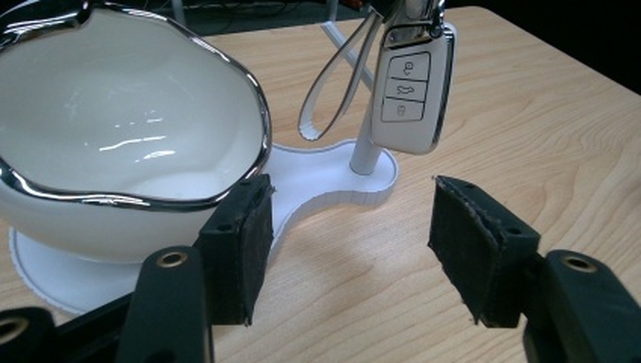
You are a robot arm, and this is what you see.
lens-to-spot at pixel x=514, y=132 distance (millimetres) = 337
distance from camera to the spot at pixel x=145, y=185 (millimetres) = 213
estimated depth of the spot at pixel x=628, y=179 (millimetres) = 309
